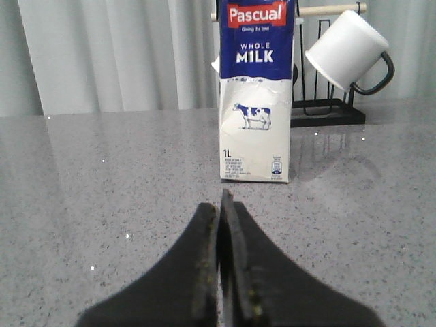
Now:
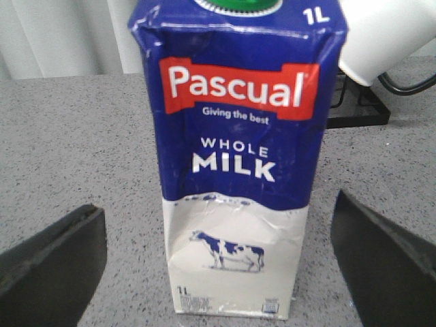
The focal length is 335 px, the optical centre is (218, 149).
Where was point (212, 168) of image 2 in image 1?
[245, 61]
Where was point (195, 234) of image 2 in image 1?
[235, 105]
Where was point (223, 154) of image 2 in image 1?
[250, 51]
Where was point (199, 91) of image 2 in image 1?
[241, 19]
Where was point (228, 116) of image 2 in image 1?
[252, 30]
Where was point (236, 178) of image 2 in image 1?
[256, 66]
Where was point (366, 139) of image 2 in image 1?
[348, 129]
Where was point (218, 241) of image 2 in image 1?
[247, 108]
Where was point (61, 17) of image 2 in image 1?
[144, 69]
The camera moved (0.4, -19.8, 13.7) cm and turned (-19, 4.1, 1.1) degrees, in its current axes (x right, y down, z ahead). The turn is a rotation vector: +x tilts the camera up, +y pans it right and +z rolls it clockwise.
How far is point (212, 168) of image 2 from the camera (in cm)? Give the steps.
Match in image 1: (245, 61)
Lens distortion: small
Corrected for the turn = (245, 61) rotated by (19, -4.1, -1.1) degrees = (220, -74)
Parallax in y = -74 - 168 = -242 px
Pixels from centre = -74 - 149 = -223 px
Depth = (focal length * move down - pixels from centre * move ahead) / parallax = (335 * (-19.8) - (-223) * 13.7) / (-242) = (-6633 - (-3055.1)) / (-242) = -3577.9 / (-242) = 14.8 cm
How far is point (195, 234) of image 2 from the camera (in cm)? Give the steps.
Match in image 1: (235, 105)
Lens distortion: small
Corrected for the turn = (235, 105) rotated by (19, -4.1, -1.1) degrees = (209, -18)
Parallax in y = -18 - 234 = -252 px
Pixels from centre = -18 - 149 = -167 px
Depth = (focal length * move down - pixels from centre * move ahead) / parallax = (335 * (-19.8) - (-167) * 13.7) / (-252) = (-6633 - (-2287.9)) / (-252) = -4345.1 / (-252) = 17.2 cm
